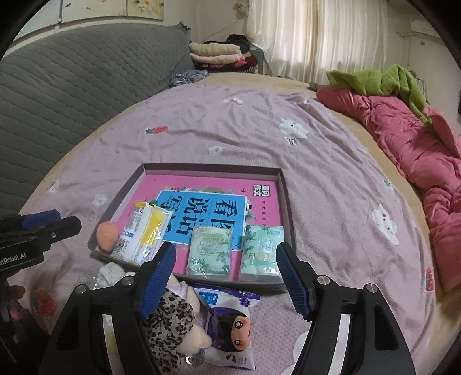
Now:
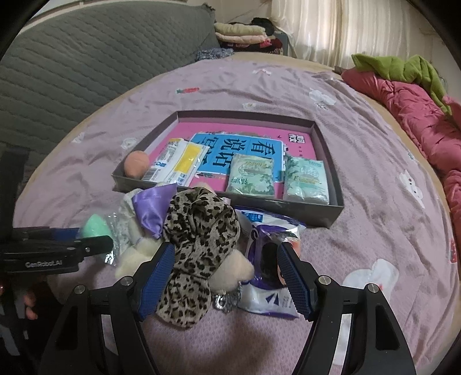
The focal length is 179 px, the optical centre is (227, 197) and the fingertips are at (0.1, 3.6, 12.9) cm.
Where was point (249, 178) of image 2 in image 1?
[205, 258]
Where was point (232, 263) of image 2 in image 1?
[192, 338]
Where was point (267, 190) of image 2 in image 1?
[222, 270]
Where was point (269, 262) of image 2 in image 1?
[224, 334]
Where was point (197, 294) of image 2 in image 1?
[170, 358]
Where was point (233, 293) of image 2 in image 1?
[198, 356]
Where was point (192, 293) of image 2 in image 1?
[166, 357]
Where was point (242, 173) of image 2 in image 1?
[200, 252]
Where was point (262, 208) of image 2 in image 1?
[219, 285]
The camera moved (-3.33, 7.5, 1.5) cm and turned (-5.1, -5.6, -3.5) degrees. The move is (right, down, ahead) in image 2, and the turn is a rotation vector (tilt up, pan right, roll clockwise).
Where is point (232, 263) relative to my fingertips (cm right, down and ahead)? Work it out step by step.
In image 1: (192, 338)
Lens distortion: too large to triangulate
Depth by eye ≈ 13.9 cm
Right of the camera ≈ 0.4 cm
Down from the camera ≈ 5.3 cm
Offset = (right, down, depth) − fingertips = (0.4, 5.3, 13.9) − (0.1, 3.6, 12.9) = (0.3, 1.7, 1.0) cm
Would the fingertips close on that exact spot? no
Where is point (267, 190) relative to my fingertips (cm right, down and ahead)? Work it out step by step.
In image 1: (222, 270)
Lens distortion: too large to triangulate
Depth by eye ≈ 18.8 cm
Right of the camera = (x − centre x) × depth ÷ focal length = (267 − 227) × 18.8 ÷ 179 = 4.2 cm
Down from the camera = (y − centre y) × depth ÷ focal length = (190 − 197) × 18.8 ÷ 179 = -0.7 cm
Offset = (right, down, depth) − fingertips = (4.2, -0.7, 18.8) − (0.1, 3.6, 12.9) = (4.1, -4.3, 5.9) cm
Would the fingertips close on that exact spot? no
